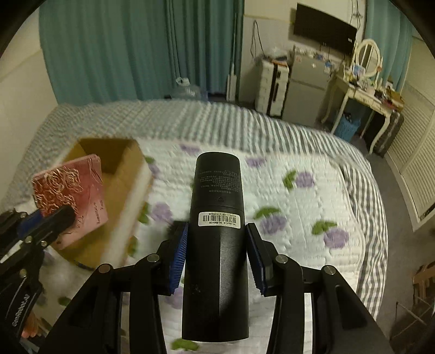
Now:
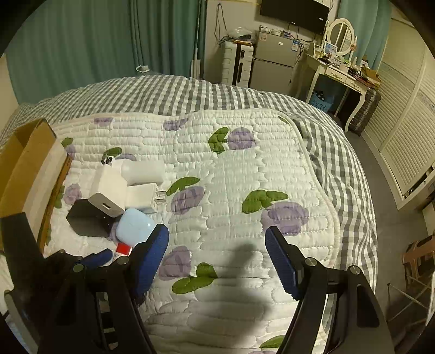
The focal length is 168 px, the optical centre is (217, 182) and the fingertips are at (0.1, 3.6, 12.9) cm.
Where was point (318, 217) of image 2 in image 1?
[354, 238]
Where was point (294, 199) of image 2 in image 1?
[341, 226]
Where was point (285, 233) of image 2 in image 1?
[336, 247]
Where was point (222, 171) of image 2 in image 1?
[295, 205]
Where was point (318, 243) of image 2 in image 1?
[353, 253]
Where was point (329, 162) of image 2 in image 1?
[360, 198]
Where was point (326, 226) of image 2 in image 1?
[358, 244]
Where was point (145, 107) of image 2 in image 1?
[226, 141]
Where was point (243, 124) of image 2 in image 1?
[306, 167]
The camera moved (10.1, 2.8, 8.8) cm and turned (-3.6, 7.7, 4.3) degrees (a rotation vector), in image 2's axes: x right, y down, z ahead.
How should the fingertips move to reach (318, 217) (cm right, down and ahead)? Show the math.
Same point in image 1: (354, 238)
Lens distortion: too large to triangulate
Depth by eye ≈ 13.5 cm
Right of the camera ≈ 9.5 cm
Down from the camera ≈ 3.3 cm
From the fingertips = (right, down, depth) − fingertips = (9.5, 3.3, 13.5) − (0.1, 3.6, 12.9) = (9.4, -0.3, 0.6) cm
Is that point where the fingertips would close? no
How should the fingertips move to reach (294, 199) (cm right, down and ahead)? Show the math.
Same point in image 1: (341, 226)
Lens distortion: too large to triangulate
Depth by eye ≈ 16.1 cm
Right of the camera ≈ 8.0 cm
Down from the camera ≈ 1.7 cm
From the fingertips = (right, down, depth) − fingertips = (8.0, 1.7, 16.1) − (0.1, 3.6, 12.9) = (7.9, -1.9, 3.2) cm
Is that point where the fingertips would close? no
